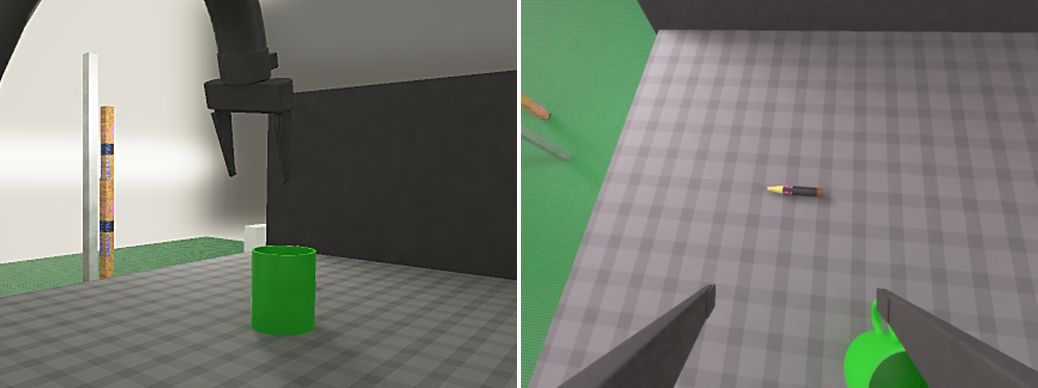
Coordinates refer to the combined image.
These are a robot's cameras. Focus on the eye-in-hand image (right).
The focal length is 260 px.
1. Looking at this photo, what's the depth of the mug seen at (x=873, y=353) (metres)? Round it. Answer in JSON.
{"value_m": 0.23}
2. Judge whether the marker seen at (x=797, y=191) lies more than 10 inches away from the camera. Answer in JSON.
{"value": true}
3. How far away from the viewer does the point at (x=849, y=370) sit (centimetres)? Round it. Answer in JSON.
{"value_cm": 27}
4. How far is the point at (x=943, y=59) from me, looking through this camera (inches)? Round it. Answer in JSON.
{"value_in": 17}
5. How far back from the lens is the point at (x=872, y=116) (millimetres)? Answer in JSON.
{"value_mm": 416}
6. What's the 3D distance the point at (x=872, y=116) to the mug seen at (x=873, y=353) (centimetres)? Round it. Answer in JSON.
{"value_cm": 33}
